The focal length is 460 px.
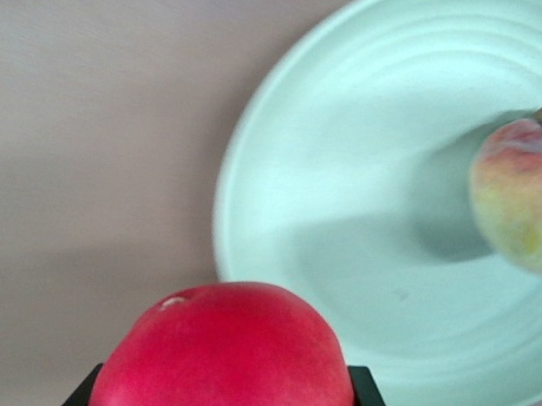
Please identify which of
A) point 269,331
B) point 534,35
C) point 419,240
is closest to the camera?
point 269,331

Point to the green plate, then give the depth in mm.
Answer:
(358, 237), 242 mm

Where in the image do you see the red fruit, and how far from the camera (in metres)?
(219, 392), 0.105 metres

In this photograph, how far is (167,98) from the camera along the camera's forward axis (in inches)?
8.76

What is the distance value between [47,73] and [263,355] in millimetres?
179

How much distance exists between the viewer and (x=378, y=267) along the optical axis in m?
0.25

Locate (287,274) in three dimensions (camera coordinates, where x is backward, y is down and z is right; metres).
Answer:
(-0.242, 0.038, 0.009)

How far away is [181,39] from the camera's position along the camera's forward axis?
216 mm

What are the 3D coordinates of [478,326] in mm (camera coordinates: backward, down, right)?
(-258, 70, 118)

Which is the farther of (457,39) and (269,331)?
(457,39)

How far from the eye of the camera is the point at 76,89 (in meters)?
0.22

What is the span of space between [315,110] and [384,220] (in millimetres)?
69

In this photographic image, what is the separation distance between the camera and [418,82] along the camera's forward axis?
221mm

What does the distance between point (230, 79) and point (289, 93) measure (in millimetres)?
31

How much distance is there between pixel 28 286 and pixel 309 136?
0.17 m

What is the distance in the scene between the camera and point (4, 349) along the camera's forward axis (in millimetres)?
254

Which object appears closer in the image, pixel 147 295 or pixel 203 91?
pixel 203 91

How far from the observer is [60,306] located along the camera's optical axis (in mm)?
249

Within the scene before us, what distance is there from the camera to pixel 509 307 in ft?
0.84
